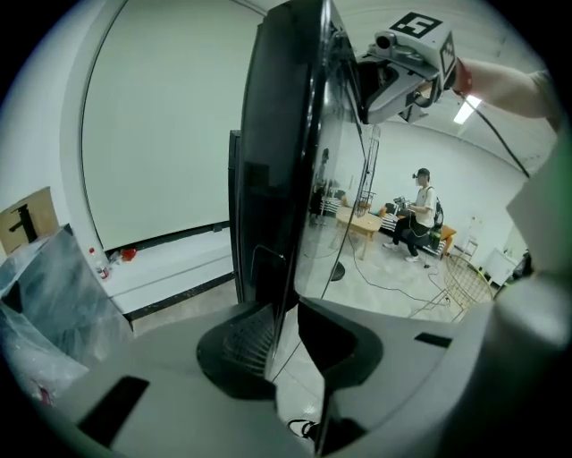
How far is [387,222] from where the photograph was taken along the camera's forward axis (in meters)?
2.709

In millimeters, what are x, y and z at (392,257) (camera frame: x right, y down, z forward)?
(1758, 439, 1852)

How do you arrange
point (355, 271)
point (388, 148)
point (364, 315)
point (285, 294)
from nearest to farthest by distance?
point (364, 315) → point (285, 294) → point (355, 271) → point (388, 148)

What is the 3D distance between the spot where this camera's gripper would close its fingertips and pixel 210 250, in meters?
1.011

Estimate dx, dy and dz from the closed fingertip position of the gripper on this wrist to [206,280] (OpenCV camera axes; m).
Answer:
(-0.658, 0.363, 0.888)

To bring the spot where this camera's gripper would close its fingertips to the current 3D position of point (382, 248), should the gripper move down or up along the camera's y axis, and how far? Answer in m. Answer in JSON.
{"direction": "down", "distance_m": 0.264}

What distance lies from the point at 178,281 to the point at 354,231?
1933mm

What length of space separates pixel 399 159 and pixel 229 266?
13.176 ft

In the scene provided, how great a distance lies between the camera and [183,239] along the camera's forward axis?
99.7 centimetres

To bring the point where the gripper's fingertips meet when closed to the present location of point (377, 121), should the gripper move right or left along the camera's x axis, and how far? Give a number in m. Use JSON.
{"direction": "right", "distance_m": 0.094}

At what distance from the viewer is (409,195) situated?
8.334 ft

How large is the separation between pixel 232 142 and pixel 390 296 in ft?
5.897

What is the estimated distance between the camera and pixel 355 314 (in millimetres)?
70

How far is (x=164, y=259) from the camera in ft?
2.480

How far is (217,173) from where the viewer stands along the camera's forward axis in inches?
36.74

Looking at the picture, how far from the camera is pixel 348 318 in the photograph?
66mm

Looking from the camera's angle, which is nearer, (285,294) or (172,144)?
(285,294)

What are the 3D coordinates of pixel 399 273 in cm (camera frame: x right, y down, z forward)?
(158.3, 59.3, 149.4)

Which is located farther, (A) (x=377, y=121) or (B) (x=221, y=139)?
(B) (x=221, y=139)

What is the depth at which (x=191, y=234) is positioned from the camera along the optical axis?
1.053 meters

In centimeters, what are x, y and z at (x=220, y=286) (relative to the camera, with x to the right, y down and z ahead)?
(-57.9, 50.5, 109.4)

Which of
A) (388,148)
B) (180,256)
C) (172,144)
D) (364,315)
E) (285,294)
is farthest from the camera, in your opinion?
(388,148)

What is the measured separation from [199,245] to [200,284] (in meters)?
0.321

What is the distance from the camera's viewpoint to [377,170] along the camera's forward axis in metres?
2.805

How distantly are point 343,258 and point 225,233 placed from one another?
1470 millimetres

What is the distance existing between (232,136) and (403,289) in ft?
6.714

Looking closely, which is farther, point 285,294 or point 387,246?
point 387,246
